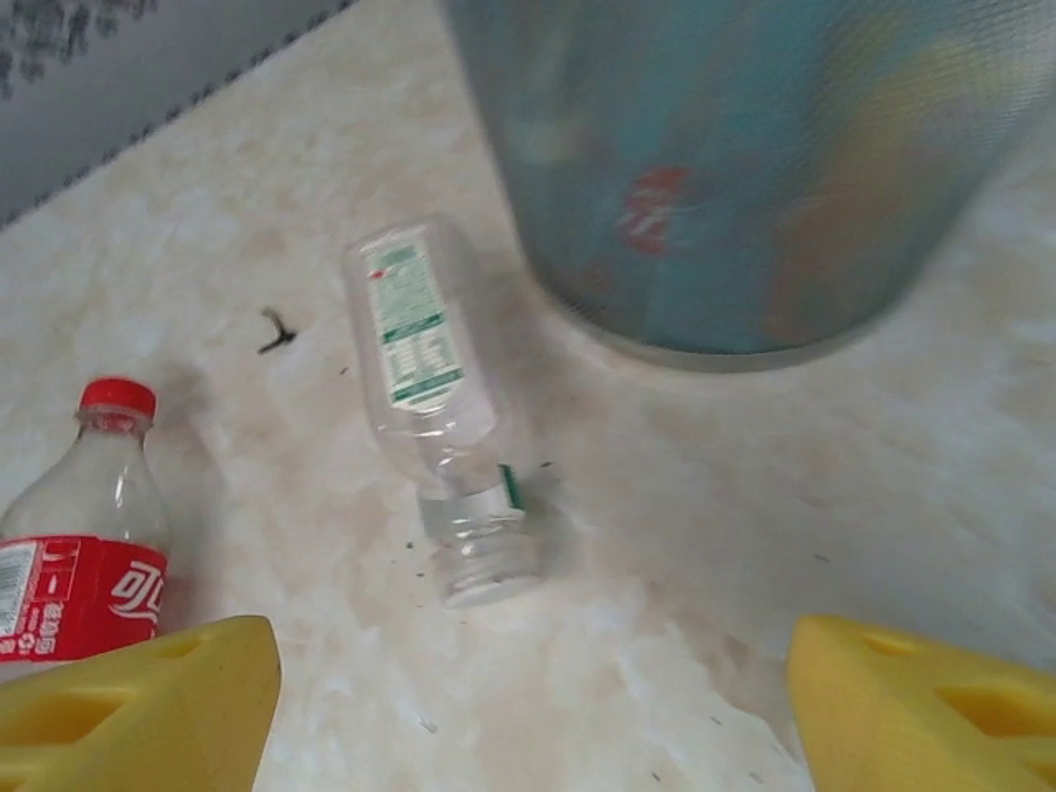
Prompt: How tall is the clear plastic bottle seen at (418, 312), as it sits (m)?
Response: 0.067 meters

